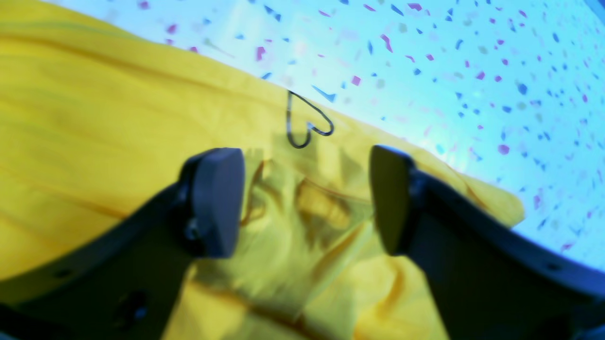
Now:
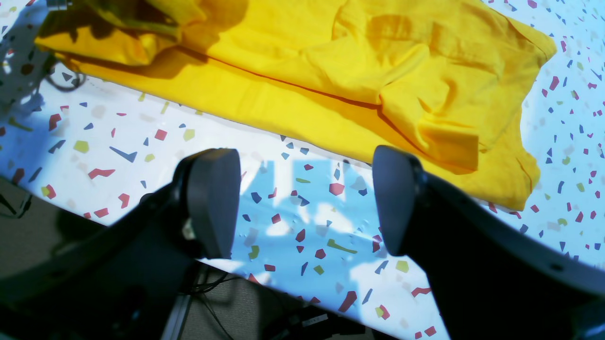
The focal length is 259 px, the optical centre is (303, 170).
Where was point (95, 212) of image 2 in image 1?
out of view
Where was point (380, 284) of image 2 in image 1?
out of view
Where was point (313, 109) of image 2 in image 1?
[200, 309]
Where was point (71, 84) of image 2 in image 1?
out of view
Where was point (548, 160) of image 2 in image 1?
hidden
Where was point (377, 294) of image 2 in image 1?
out of view
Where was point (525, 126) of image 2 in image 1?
hidden
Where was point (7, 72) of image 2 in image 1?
out of view
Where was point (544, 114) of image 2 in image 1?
hidden
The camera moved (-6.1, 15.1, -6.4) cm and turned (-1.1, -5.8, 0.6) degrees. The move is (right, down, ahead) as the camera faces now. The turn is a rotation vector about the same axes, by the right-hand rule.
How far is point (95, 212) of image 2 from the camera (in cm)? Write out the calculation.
Same point in image 1: out of view, so can't triangulate
Depth by eye ≈ 21.6 cm
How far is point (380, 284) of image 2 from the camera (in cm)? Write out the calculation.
Same point in image 1: out of view, so can't triangulate
Depth by eye ≈ 24.6 cm
